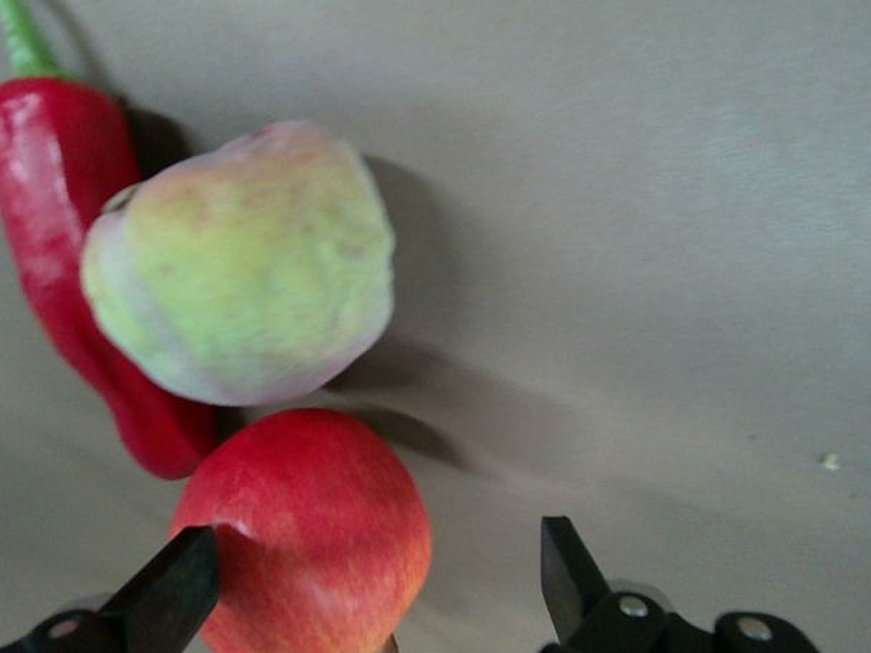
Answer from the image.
If I wanted my jaws lined up with the chili, how far would I slide sideways, in meters? 0.085 to the left
vertical offset, wrist-cam image, gripper line to the chili
Report lengths in meters. 0.108 up
